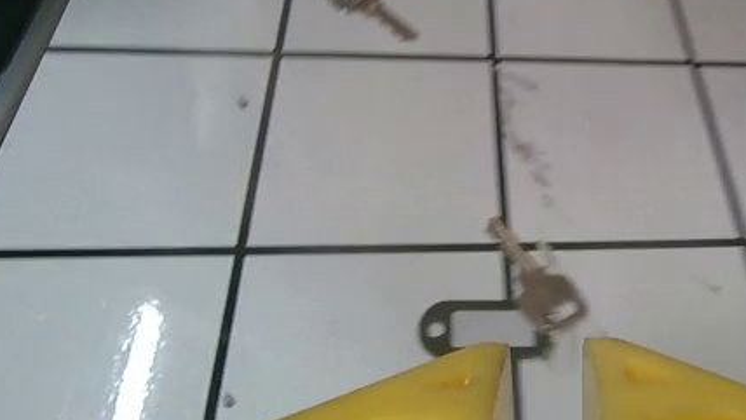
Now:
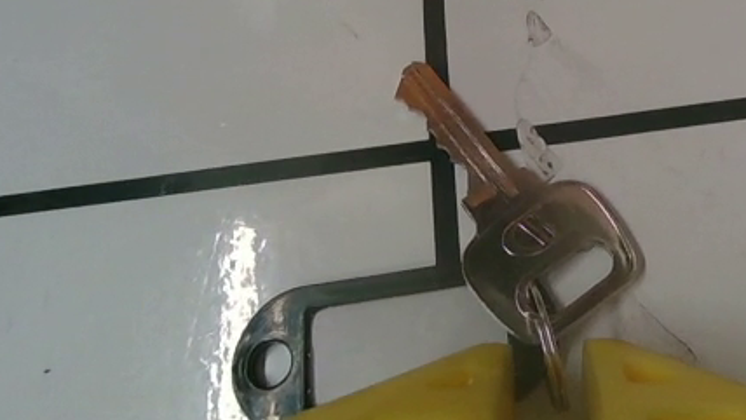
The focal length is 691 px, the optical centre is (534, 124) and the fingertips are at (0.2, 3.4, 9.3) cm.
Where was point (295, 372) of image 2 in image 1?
[445, 335]
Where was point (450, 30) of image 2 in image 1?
[509, 198]
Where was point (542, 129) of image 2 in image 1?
[549, 244]
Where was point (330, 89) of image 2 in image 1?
[454, 220]
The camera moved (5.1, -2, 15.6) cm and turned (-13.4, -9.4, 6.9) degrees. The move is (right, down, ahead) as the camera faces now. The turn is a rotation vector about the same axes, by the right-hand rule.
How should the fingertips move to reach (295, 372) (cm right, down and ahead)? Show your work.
Match in image 1: (445, 335)
Lens distortion: small
Without the rotation = (445, 335) rotated by (13.4, 9.4, -6.9) degrees = (576, 169)
Disparity in x = 576 - 295 = 281 px
Pixels from centre = 576 - 534 = 42 px
Depth = (focal length · move right - pixels from centre · move ahead) / disparity = (691 · 5.1 - 42 · 15.6) / 281 = (3524.1 - 655.2) / 281 = 2868.9 / 281 = 10.2 cm
Right of the camera = (x - centre x) · depth / focal length = (295 - 534) · 10.2 / 691 = -3.5 cm
Down from the camera = (y - centre y) · depth / focal length = (372 - 124) · 10.2 / 691 = 3.7 cm
From the fingertips = (right, down, depth) - fingertips = (-3.5, 3.7, 10.2) - (0.2, 3.4, 9.3) = (-3.7, 0.3, 0.9) cm
Would the fingertips close on that exact spot? maybe
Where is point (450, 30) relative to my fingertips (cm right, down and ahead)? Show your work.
Match in image 1: (509, 198)
Lens distortion: small
Without the rotation = (509, 198) rotated by (13.4, 9.4, -6.9) degrees = (623, 31)
Disparity in x = 623 - 450 = 173 px
Pixels from centre = 623 - 534 = 89 px
Depth = (focal length · move right - pixels from centre · move ahead) / disparity = (691 · 5.1 - 89 · 15.6) / 173 = (3524.1 - 1388.4) / 173 = 2135.7 / 173 = 12.3 cm
Right of the camera = (x - centre x) · depth / focal length = (450 - 534) · 12.3 / 691 = -1.5 cm
Down from the camera = (y - centre y) · depth / focal length = (30 - 124) · 12.3 / 691 = -1.7 cm
From the fingertips = (right, down, depth) - fingertips = (-1.5, -1.7, 12.3) - (0.2, 3.4, 9.3) = (-1.7, -5.1, 3.0) cm
Would the fingertips close on that exact spot? no
